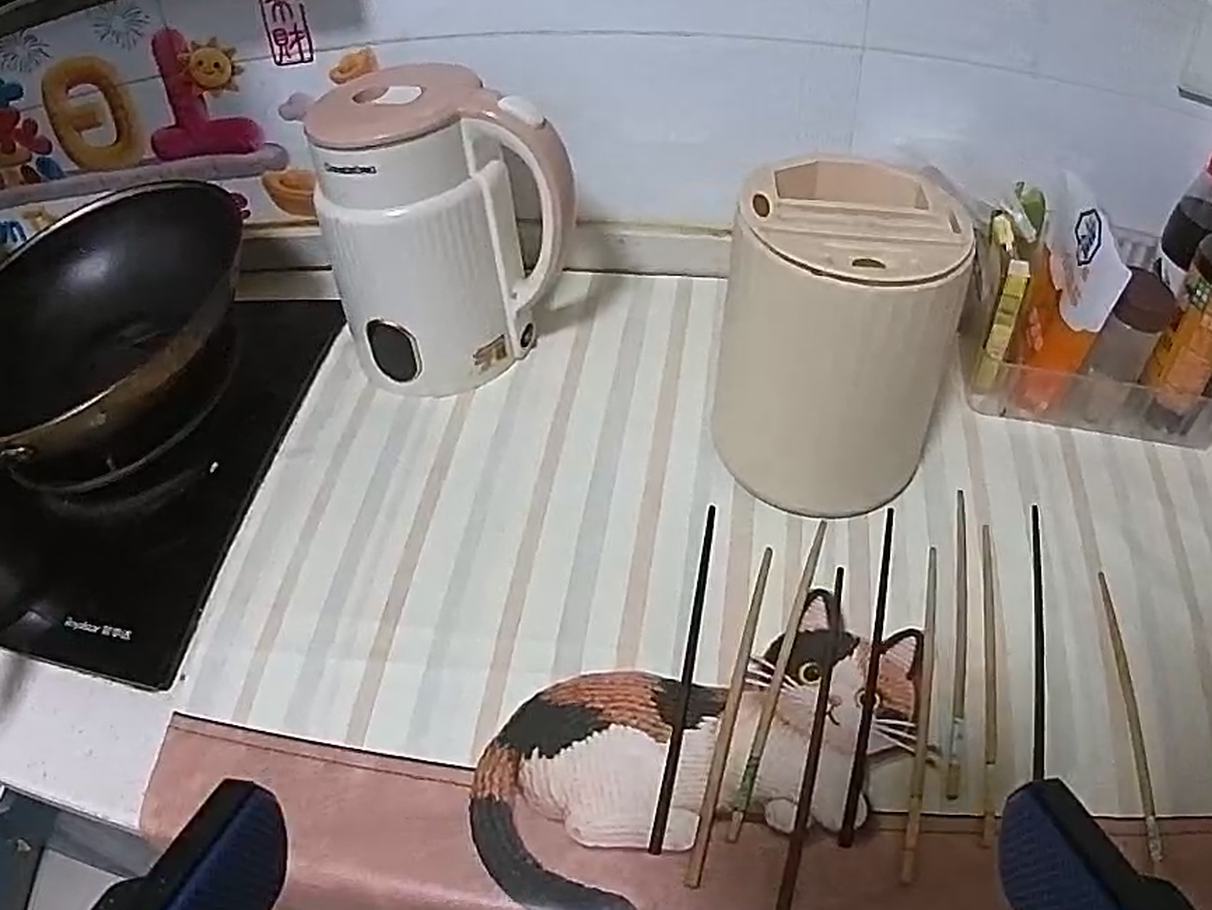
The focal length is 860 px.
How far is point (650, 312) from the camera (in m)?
0.709
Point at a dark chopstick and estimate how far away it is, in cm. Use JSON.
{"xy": [707, 508], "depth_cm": 58.7}
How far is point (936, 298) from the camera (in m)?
0.439
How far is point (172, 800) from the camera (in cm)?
46.1
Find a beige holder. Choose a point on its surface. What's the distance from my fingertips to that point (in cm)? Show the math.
Where the fingertips would meet: at (642, 756), depth: about 13.1 cm
Beige holder: at (847, 255), depth: about 44.0 cm
Ahead = object depth - fingertip depth = 44.0 - 13.1 = 30.9 cm
Right of the fingertips: about 11.1 cm
Down from the fingertips: about -18.6 cm
Total distance = sqrt(ahead^2 + right^2 + down^2) = sqrt(30.9^2 + 11.1^2 + (-18.6)^2) = 37.7 cm
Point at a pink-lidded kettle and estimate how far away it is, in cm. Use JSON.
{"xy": [412, 179], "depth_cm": 51.4}
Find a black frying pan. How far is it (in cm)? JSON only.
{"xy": [70, 356], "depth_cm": 62.5}
